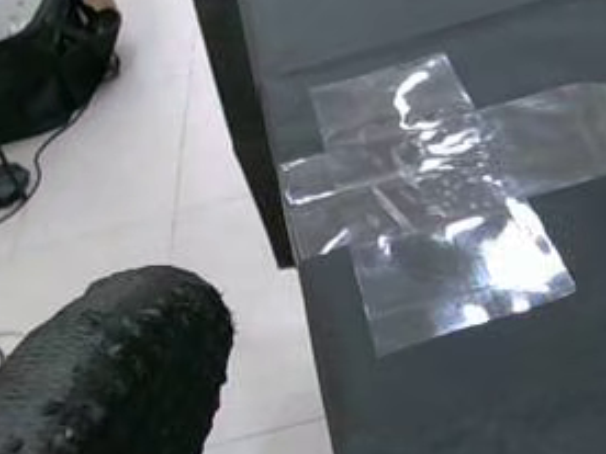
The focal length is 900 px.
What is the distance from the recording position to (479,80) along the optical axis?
1.027 ft

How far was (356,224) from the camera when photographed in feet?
0.891

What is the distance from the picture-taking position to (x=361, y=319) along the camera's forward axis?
0.790 feet

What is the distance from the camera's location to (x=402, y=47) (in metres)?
0.347

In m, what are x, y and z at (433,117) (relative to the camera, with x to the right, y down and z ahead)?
(0.045, -0.038, 0.304)

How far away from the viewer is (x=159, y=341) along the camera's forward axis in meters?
0.086

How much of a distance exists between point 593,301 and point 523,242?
31 mm

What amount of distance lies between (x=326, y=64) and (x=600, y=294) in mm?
170

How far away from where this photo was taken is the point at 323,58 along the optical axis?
1.174 feet

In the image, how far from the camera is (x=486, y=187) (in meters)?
0.266

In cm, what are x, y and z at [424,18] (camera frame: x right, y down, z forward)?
(5.0, -8.5, 36.0)

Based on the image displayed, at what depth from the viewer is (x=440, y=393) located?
8.33 inches

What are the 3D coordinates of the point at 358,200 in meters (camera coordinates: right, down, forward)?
(0.018, -0.008, 0.281)

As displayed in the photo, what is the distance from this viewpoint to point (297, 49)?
0.370 m

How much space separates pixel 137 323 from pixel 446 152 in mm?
214
